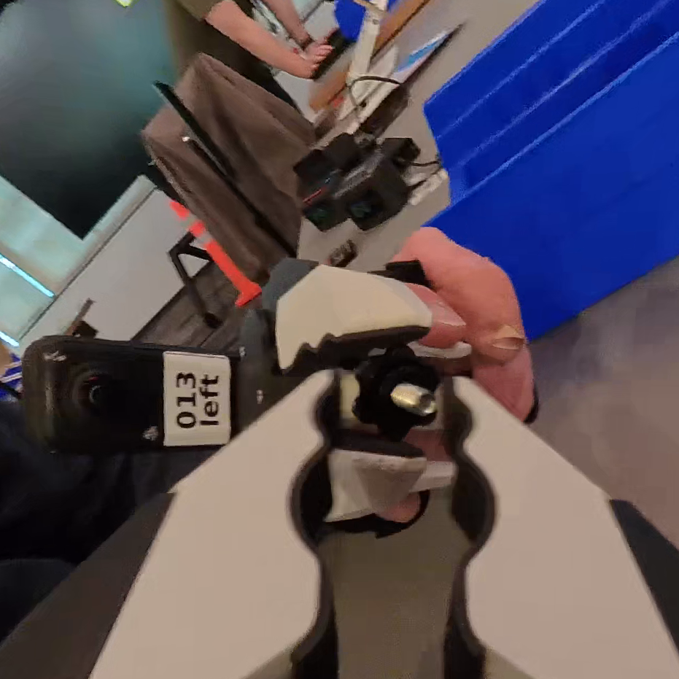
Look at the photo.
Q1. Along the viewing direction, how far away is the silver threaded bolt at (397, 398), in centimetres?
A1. 13.9 centimetres

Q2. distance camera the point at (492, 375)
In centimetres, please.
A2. 20.9 centimetres

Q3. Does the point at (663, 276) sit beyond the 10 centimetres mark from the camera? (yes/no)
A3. yes

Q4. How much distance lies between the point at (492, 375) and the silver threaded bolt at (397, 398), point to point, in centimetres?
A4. 8.2 centimetres

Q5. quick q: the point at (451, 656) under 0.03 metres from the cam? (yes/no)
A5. no

